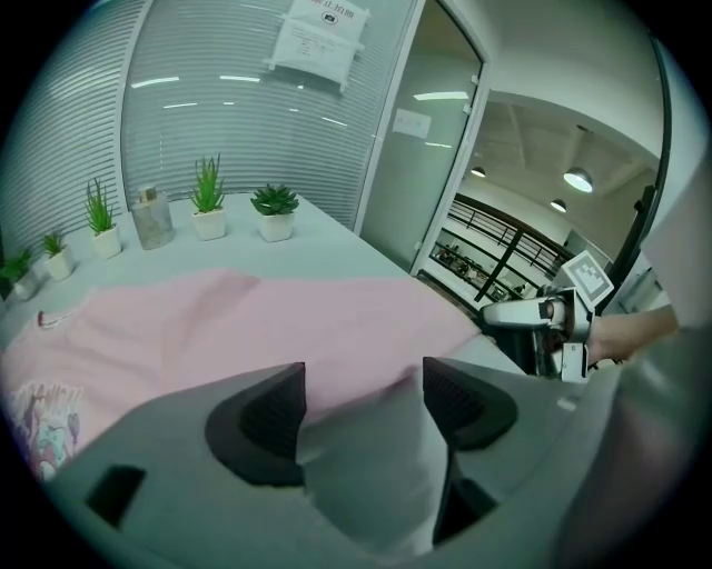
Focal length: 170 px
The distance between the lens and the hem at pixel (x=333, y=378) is 4 in.
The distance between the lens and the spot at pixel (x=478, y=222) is 59 in.
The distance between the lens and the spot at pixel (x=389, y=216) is 52 in.
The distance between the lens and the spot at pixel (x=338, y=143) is 25 in.
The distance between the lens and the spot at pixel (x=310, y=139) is 22 in.
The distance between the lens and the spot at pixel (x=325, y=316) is 6 in.
